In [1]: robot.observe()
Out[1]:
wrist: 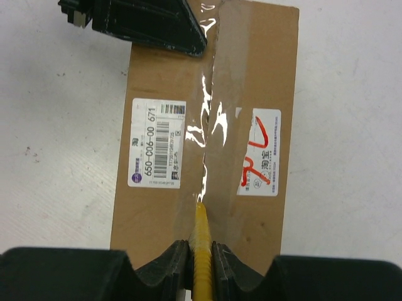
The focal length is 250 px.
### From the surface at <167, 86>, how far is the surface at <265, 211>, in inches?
roughly 5.1 inches

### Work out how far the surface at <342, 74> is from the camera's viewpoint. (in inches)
Estimated at 11.6 inches.

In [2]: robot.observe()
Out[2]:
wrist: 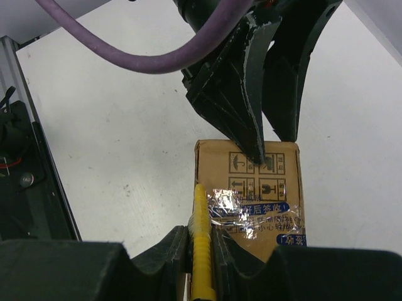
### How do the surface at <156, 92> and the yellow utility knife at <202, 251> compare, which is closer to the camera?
The yellow utility knife at <202, 251> is closer.

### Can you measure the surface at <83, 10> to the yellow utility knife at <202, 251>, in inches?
Roughly 26.9 inches in a straight line.

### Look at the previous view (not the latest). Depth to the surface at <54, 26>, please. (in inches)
Approximately 10.7 inches.

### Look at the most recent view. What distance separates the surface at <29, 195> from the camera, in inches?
That's 19.0 inches.

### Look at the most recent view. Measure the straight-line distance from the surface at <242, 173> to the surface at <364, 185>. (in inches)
About 12.9 inches, straight-line.

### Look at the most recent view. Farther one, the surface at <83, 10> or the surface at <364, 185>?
The surface at <83, 10> is further.

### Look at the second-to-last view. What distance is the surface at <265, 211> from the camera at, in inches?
8.1 inches, roughly.

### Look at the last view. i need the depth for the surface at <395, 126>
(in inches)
Its depth is about 16.8 inches.

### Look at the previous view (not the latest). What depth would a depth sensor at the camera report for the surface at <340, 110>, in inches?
Close to 11.8 inches.

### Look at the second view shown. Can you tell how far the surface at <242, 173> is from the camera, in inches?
About 8.3 inches from the camera.

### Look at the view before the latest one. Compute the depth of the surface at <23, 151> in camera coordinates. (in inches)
Estimated at 11.3 inches.

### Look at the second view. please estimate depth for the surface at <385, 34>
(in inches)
It's 17.8 inches away.

